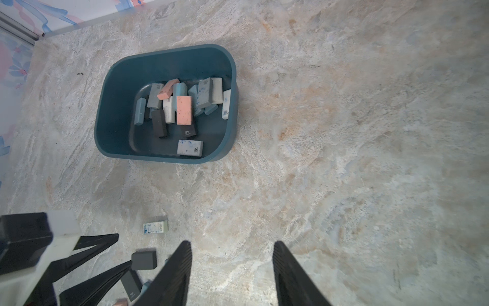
If an object sitting exactly at the photo's centre swapped places with the blue eraser at 141,101, which way would the blue eraser at 141,101 move, right or left? Format: JSON -> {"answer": "right"}
From the wrist camera's view, which side of the white-sleeved eraser at 189,148 faces away from the gripper: right or left? Format: JSON -> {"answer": "left"}
If you cropped rows off the bottom of the photo one at a time, which of the white-sleeved eraser at 189,148 or the speckled pink eraser at 167,90 would disappear first? Format: JSON -> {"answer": "the white-sleeved eraser"}
